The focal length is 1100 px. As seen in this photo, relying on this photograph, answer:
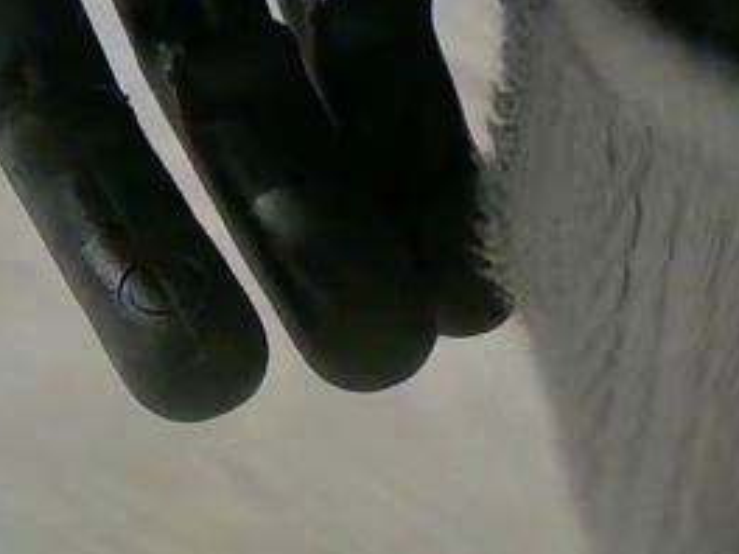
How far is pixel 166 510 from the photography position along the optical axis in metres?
0.64

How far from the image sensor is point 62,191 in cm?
12.7

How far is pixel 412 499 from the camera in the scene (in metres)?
0.58

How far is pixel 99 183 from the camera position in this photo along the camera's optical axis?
0.13 metres

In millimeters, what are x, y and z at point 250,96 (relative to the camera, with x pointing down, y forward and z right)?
(-21, 133, -13)

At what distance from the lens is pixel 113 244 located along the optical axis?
0.12 m

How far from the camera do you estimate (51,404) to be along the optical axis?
2.279 ft

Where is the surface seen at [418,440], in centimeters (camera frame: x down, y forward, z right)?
(8.9, 59.4, 2.7)

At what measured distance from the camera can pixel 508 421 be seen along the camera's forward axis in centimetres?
57.8

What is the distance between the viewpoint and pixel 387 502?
586mm

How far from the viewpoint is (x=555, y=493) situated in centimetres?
55.3
